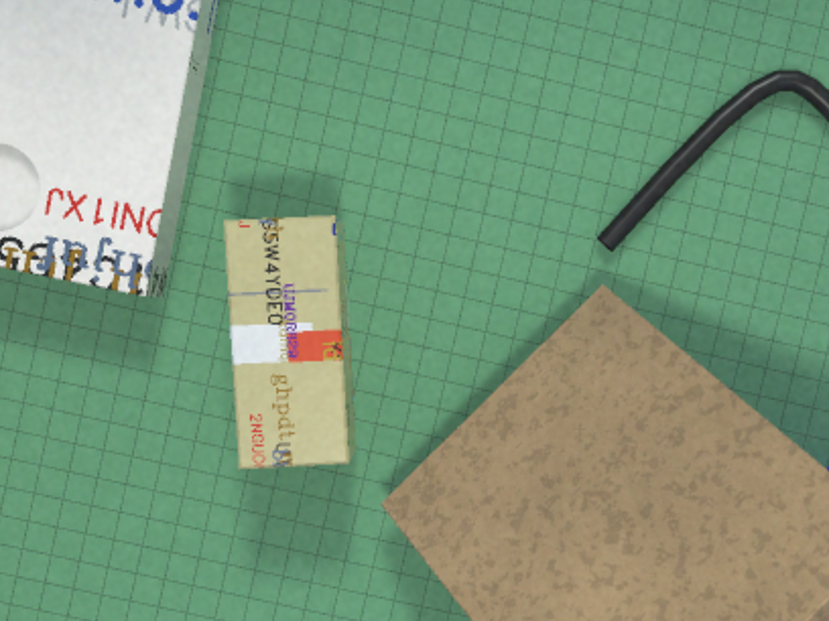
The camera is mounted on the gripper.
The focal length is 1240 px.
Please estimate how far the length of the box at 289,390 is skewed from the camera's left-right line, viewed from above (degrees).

87 deg

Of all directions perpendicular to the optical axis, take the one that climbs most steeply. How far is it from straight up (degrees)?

89 deg

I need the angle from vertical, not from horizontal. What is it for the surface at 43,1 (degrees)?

90 deg

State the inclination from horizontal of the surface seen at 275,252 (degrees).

0 deg

